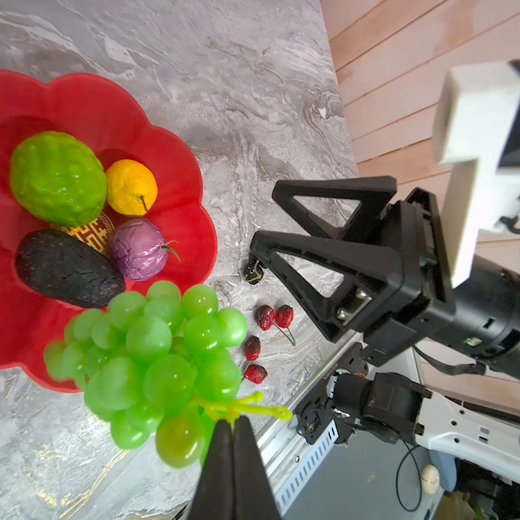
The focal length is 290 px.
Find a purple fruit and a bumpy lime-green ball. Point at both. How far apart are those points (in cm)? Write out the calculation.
Purple fruit: at (140, 248), depth ≈ 27.3 cm
Bumpy lime-green ball: at (56, 172), depth ≈ 22.1 cm
Gap in the image plane ≈ 6.9 cm
Depth gap = 27.3 - 22.1 = 5.2 cm
Distance = √(gap in the image plane² + depth gap²) = √(6.9² + 5.2²) = 8.6 cm
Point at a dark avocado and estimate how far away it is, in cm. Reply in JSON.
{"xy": [59, 266], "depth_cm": 23.4}
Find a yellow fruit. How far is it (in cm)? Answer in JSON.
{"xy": [131, 183], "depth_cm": 27.0}
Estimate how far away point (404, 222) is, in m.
0.167
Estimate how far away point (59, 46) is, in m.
0.286
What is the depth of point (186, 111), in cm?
36.7
